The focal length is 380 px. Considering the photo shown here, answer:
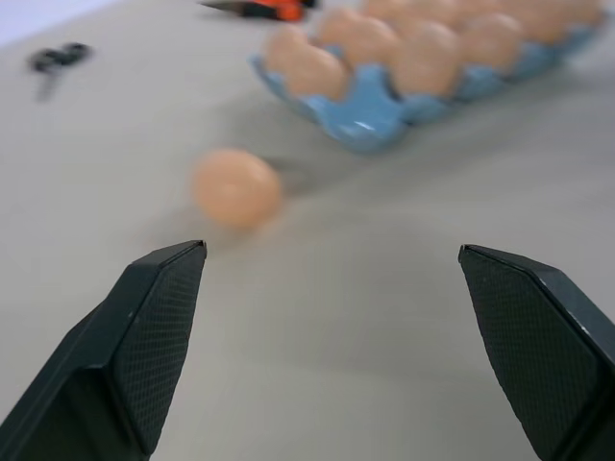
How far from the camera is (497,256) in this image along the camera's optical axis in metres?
0.086

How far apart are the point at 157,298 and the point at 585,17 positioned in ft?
1.054

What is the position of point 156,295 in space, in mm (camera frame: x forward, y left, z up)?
(69, 28, -12)

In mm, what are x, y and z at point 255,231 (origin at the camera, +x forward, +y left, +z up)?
(201, 28, 0)

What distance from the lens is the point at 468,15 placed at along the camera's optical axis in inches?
9.96

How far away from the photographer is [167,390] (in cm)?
7.4

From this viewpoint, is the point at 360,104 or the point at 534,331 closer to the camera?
the point at 534,331

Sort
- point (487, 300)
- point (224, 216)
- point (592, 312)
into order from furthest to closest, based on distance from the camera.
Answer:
point (224, 216) → point (487, 300) → point (592, 312)

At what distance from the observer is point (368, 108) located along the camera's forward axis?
0.750 feet

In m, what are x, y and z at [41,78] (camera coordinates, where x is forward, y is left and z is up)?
(0.420, 0.298, 0.173)

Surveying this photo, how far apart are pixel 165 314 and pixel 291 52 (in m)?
0.221

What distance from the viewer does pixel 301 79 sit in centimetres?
24.0

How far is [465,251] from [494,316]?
2.2 cm

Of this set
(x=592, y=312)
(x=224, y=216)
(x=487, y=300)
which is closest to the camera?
(x=592, y=312)

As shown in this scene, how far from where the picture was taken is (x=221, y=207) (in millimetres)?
184

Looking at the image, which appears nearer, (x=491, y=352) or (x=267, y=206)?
(x=491, y=352)

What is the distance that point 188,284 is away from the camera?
0.291 feet

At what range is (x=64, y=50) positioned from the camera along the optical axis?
0.430 meters

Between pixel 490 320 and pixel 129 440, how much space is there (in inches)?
3.05

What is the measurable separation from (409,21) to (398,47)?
3.1cm

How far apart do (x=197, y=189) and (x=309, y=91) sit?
0.102 meters

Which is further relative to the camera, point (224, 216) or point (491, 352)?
point (224, 216)

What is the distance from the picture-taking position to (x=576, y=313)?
6.4 centimetres
